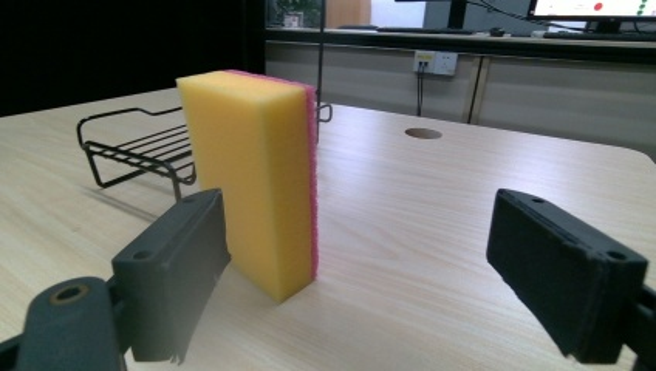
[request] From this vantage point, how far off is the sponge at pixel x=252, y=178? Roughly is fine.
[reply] 0.15 m.
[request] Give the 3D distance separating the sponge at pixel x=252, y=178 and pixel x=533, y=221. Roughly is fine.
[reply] 0.11 m.
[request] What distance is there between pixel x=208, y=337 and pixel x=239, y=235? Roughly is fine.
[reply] 0.05 m.
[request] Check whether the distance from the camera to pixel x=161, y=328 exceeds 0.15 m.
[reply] No.
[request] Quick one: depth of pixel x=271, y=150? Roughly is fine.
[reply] 0.14 m.
